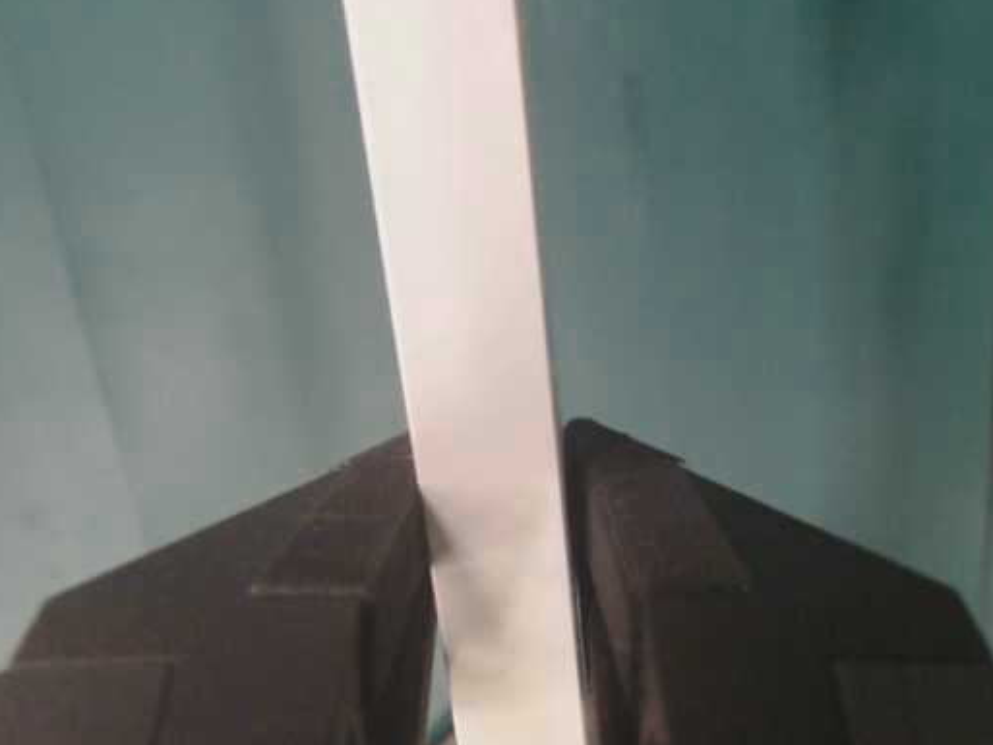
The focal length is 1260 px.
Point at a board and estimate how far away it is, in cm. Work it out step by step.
Position in the image: (448, 186)
Endpoints: (398, 356), (546, 338)
Size in pixels = √((546 − 398)² + (356 − 338)²) = 149 px
Real size ≈ 1.5 cm
Distance from the camera = focal length × real size ÷ size in pixels = 1260 × 1.5 ÷ 149 = 12.7 cm
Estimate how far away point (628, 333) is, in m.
0.467
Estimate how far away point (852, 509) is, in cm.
49.6
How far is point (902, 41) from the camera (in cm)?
42.1
